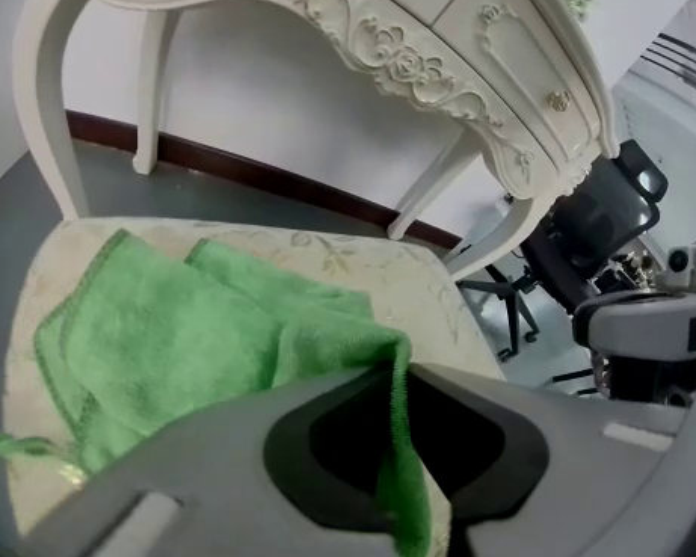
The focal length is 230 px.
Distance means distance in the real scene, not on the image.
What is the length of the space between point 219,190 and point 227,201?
53 millimetres

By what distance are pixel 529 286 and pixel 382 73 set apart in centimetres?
104.1

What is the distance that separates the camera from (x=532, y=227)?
430 millimetres

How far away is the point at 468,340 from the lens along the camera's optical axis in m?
0.181

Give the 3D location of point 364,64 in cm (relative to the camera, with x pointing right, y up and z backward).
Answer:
(0.6, 22.8, -18.3)

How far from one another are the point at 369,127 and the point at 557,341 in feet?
6.080

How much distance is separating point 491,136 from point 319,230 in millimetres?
639

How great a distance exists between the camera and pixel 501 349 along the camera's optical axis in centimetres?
91.4

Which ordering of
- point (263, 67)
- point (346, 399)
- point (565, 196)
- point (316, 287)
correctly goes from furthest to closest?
point (565, 196), point (263, 67), point (316, 287), point (346, 399)

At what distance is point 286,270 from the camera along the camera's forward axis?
0.472 ft

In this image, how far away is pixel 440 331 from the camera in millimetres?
172

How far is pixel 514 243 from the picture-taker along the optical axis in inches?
18.57

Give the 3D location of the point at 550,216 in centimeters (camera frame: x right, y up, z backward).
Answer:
(105.8, 31.1, -86.9)

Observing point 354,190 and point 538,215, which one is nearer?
point 538,215

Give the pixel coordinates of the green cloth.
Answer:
(187, 338)

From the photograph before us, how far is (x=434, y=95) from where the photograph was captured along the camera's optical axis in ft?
0.693

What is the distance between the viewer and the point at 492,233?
50.3cm

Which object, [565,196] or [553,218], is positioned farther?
[553,218]
